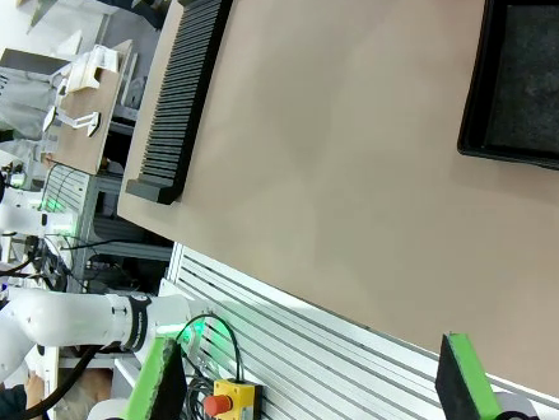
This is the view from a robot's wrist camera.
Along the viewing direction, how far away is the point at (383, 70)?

about 21.2 inches

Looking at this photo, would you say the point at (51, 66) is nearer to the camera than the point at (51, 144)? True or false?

true

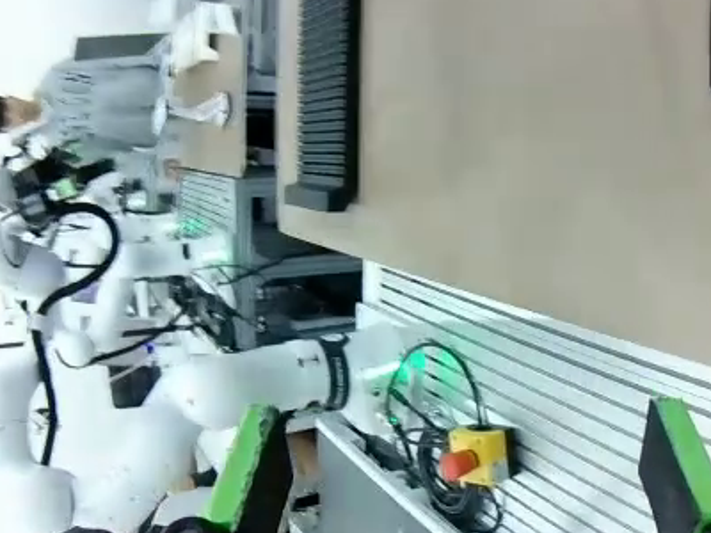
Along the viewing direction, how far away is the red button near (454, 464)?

about 32.7 inches

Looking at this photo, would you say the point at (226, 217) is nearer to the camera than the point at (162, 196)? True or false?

true

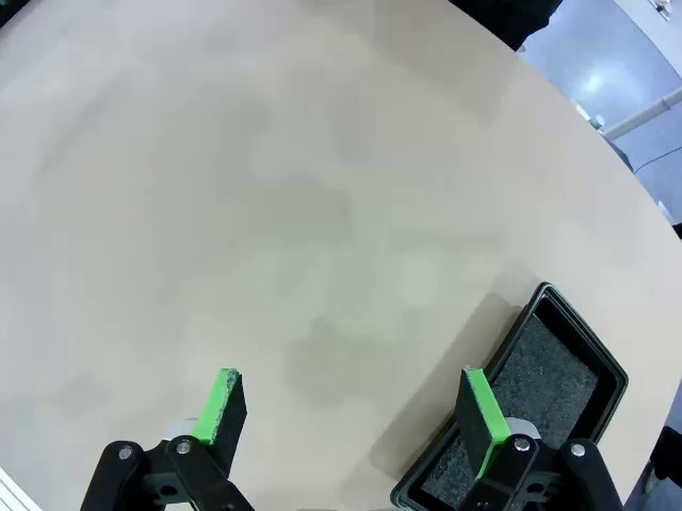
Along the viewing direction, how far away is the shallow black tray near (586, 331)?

about 10.3 inches

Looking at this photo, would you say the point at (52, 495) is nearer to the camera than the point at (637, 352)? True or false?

true

